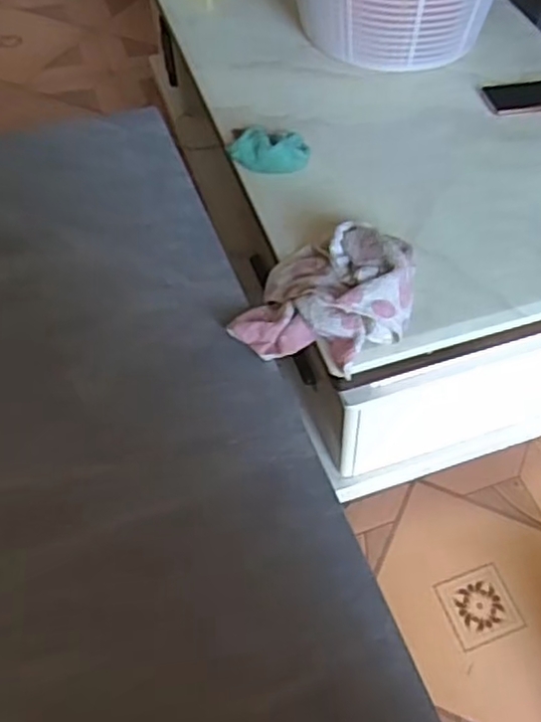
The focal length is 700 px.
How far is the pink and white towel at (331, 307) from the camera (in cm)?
91.2
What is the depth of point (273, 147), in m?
1.078
